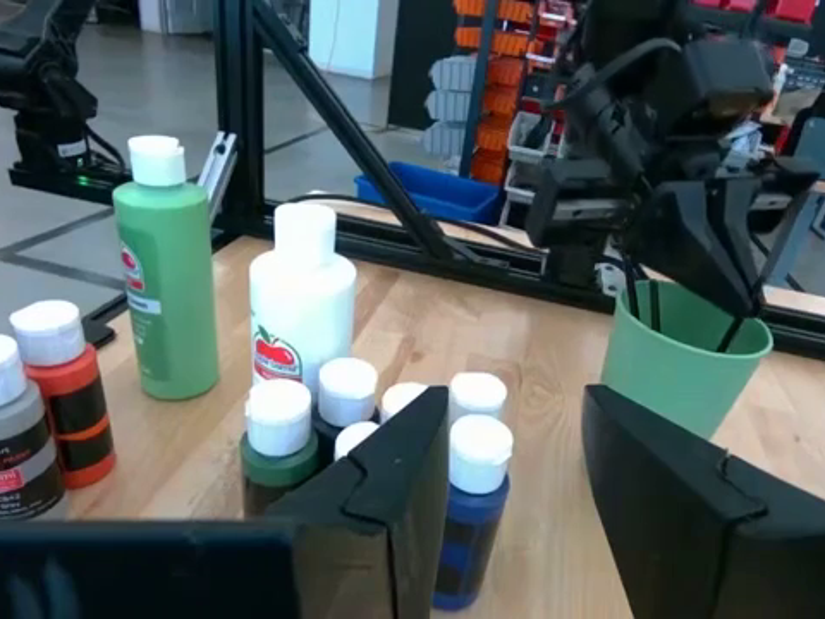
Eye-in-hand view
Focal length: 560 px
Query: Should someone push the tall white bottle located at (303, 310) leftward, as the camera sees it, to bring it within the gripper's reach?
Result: no
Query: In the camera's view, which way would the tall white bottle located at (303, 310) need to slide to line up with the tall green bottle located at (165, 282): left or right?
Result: left
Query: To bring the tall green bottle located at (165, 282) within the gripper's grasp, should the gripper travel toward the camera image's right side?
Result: no
